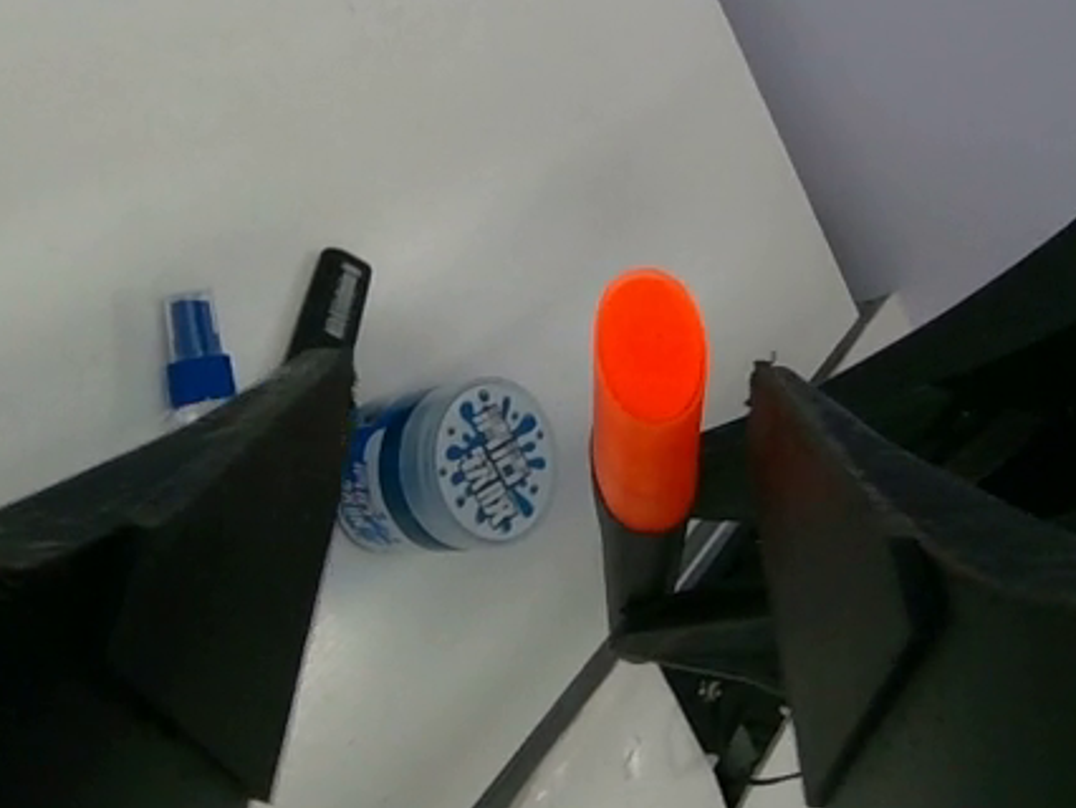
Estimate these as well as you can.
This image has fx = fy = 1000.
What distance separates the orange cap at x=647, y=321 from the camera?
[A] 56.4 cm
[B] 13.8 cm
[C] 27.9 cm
B
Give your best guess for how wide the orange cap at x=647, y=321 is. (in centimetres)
1.4 cm
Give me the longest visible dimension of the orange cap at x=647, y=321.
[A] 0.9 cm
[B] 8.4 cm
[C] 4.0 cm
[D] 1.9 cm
C
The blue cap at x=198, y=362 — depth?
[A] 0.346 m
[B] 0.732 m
A
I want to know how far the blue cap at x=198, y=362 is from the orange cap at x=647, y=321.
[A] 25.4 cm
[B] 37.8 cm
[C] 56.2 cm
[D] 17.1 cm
A
